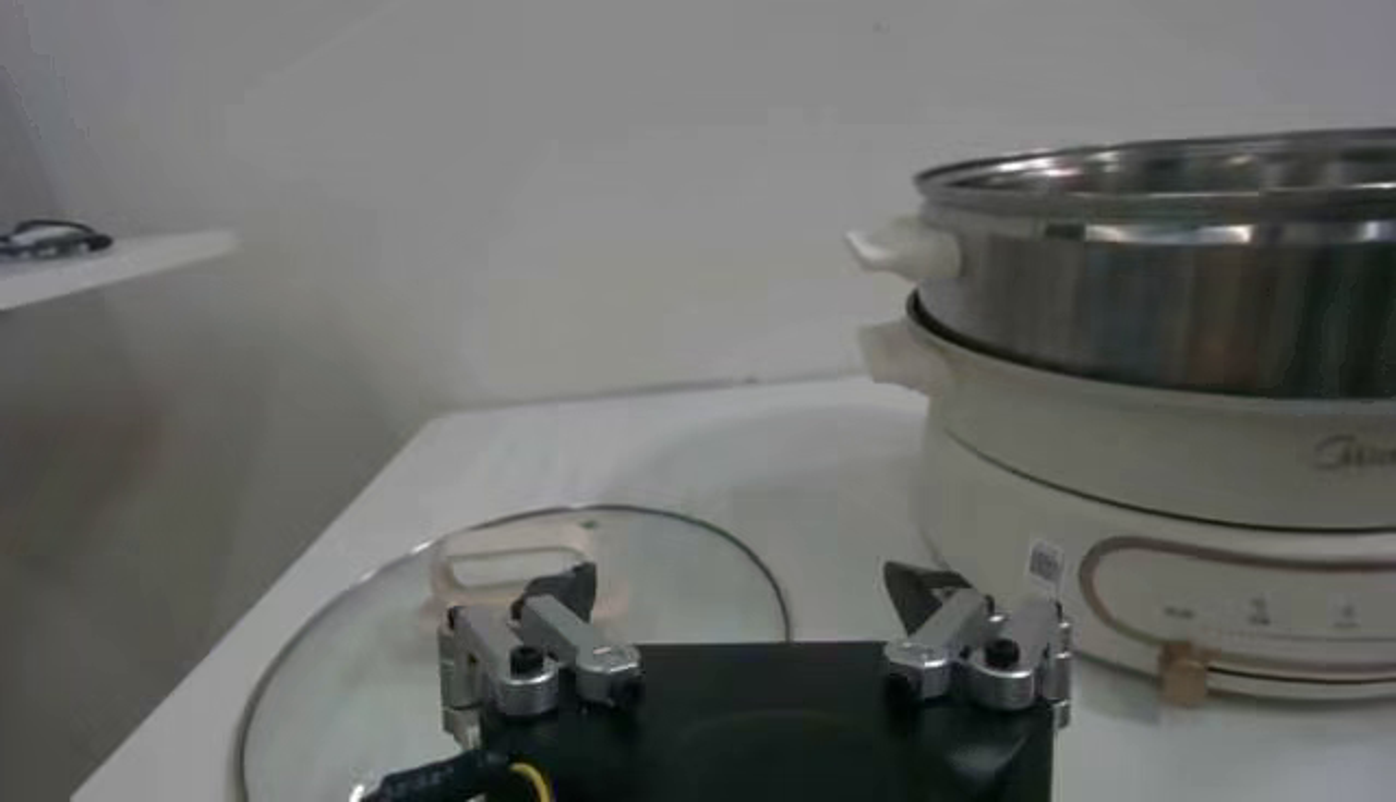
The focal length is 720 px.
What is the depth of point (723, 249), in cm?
70.0
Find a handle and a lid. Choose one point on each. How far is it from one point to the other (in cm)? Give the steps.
Handle: pixel (904, 249), depth ≈ 34.4 cm
Lid: pixel (341, 722), depth ≈ 35.1 cm
Gap across the image ≈ 36.0 cm
Depth gap = 35.1 − 34.4 = 0.7 cm
Total distance = √(gap across the image² + depth gap²) = √(36.0² + 0.7²) = 36.0 cm
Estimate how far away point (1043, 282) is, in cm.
29.2
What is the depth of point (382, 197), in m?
0.683
